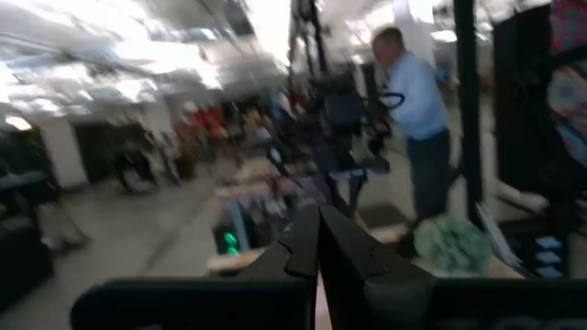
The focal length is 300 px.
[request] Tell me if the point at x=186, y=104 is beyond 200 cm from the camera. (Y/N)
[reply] Y
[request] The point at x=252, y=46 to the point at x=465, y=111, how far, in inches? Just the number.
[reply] 192.2
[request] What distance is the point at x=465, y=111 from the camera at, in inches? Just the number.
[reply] 26.8
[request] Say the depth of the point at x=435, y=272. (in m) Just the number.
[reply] 0.600
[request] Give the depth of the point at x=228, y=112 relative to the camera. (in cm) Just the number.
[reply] 521.3
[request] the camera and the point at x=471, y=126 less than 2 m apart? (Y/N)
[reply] Y
